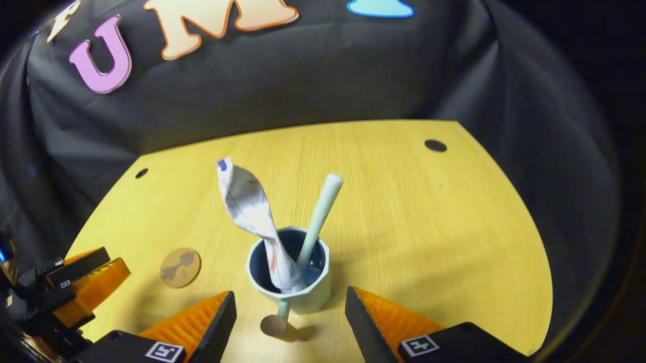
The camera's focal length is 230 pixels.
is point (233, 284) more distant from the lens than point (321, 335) yes
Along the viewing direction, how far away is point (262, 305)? 218 millimeters
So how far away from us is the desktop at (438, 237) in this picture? 275 millimeters
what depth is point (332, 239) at 294 millimeters
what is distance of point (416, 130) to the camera 515 millimeters
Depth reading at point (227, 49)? 431 millimeters
